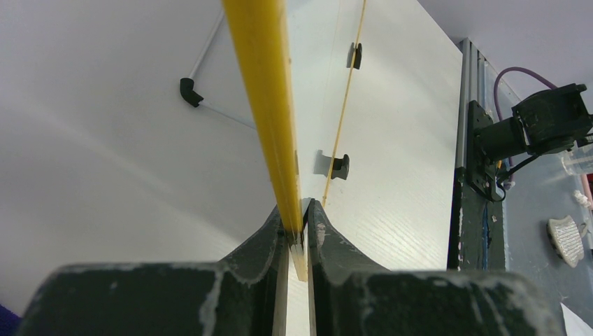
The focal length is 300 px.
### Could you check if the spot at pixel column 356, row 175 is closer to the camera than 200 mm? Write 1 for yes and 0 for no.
0

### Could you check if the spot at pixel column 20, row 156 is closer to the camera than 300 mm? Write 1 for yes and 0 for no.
1

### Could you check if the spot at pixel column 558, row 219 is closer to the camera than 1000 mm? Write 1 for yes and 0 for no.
1

